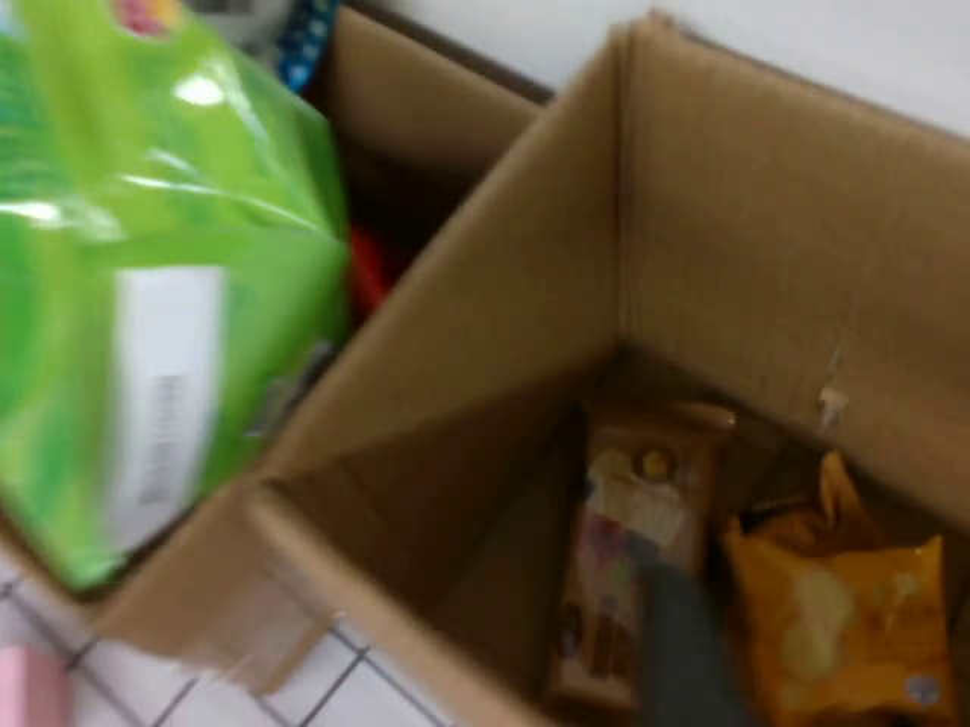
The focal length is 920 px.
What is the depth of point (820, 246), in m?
0.268
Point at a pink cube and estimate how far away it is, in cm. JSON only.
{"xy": [32, 674], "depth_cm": 37.5}
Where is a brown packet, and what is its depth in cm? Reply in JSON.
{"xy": [652, 461], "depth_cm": 38.7}
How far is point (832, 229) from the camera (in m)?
0.259
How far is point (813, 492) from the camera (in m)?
0.385
